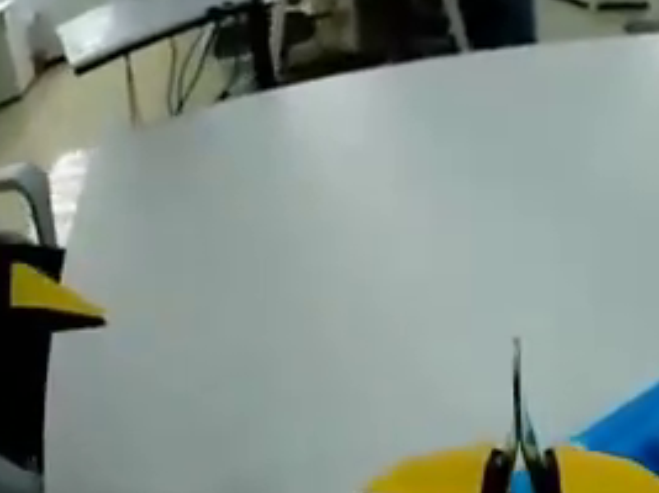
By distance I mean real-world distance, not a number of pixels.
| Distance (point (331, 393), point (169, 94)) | 111.8 inches |
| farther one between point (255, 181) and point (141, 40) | point (141, 40) |
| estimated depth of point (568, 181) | 16.7 inches |
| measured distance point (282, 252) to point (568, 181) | 10.0 inches |
